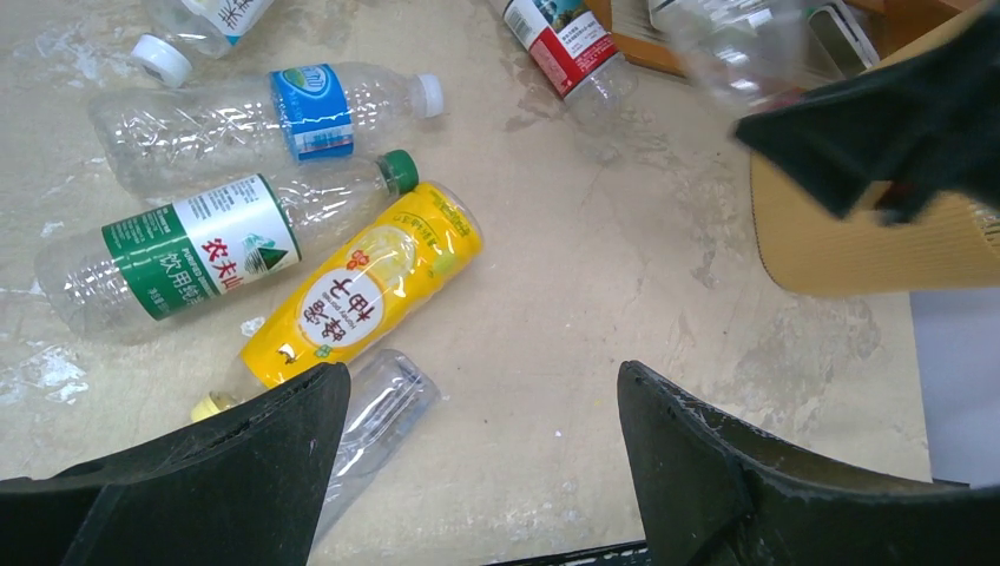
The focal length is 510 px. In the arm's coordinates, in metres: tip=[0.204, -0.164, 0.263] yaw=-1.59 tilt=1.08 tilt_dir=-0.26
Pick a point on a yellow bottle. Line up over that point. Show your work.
Yellow bottle: pixel (394, 265)
Spot straight below the gripper: (366, 378)
Gap right in the picture ≈ 0.010 m
Gap up in the picture ≈ 0.072 m
Picture right, in the arm's axes = (cos(yaw), sin(yaw)) = (cos(-1.59), sin(-1.59)) = (-0.019, -1.000)
Picture up, in the arm's axes = (-sin(yaw), cos(yaw)) = (1.000, -0.019)
Move = gap right × picture right + gap up × picture up = 0.010 × (-0.019, -1.000) + 0.072 × (1.000, -0.019) = (0.072, -0.011) m
Target = tip + move = (0.204, -0.164) + (0.072, -0.011) = (0.276, -0.175) m
Length of the move = √(0.072² + (-0.011)²) = 0.073 m
Lined up before the move (within 0.02 m)? 0.073 ≥ 0.02, so no
